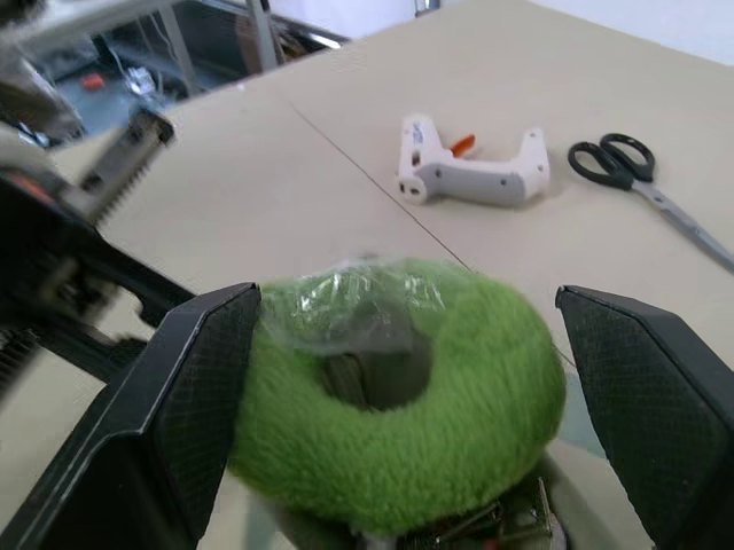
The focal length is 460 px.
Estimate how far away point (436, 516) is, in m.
0.083
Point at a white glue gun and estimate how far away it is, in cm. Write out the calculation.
Pixel: (431, 171)
Opposite edges: (401, 158), (549, 162)
Size in the image = √((549 − 401)² + (162 − 158)²) = 148 px
Physical size ≈ 11.4 cm
Distance = focal length × physical size ÷ size in the image = 460 × 11.4 ÷ 148 = 35.4 cm
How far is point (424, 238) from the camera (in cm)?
34.2
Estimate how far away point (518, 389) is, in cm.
8.9
